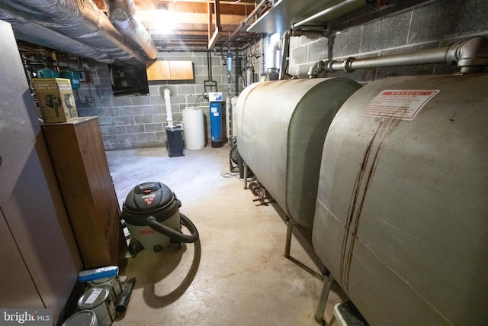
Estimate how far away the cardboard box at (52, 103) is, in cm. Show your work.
Endpoints: (32, 78), (77, 118)
Real size: about 33.2 cm
Apparent size = sqrt((77 - 32)^2 + (118 - 78)^2) = 60 px
Focal length: about 230 px
Distance from the camera = focal length * real size / apparent size = 230 * 33.2 / 60 = 127.3 cm
